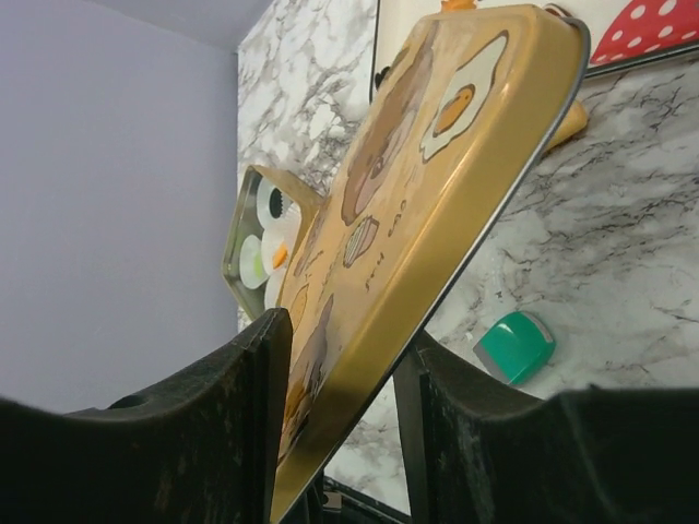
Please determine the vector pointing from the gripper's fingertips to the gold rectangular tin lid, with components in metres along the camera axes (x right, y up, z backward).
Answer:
(0.034, 0.059, 0.055)
